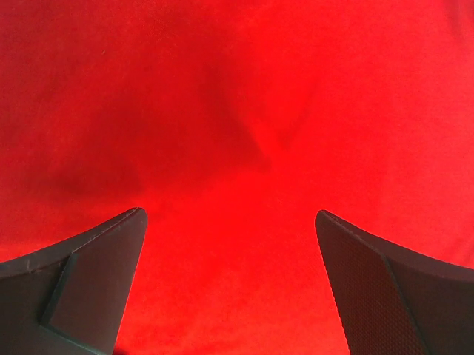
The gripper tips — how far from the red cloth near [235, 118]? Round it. 5 cm.
